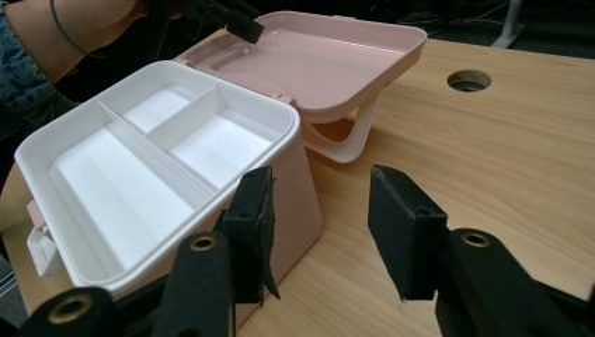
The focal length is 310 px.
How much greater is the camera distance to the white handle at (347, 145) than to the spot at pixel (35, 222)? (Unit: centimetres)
8.6 cm.
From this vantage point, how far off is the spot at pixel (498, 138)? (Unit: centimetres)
Estimated at 31.4 cm.
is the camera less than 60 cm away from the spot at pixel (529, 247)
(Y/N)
Y
